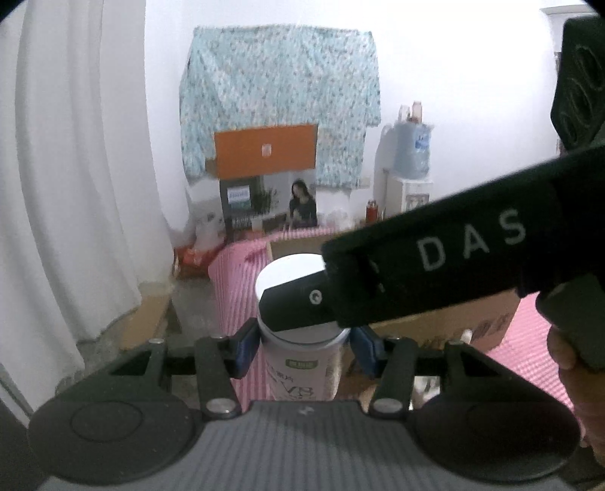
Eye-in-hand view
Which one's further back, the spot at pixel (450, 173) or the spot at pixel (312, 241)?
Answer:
the spot at pixel (450, 173)
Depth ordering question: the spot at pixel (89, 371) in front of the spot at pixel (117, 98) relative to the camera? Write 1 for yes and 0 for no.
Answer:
1
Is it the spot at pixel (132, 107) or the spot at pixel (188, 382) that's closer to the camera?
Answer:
the spot at pixel (188, 382)
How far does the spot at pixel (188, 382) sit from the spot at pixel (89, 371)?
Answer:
19.2in
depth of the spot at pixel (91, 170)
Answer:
38.2in
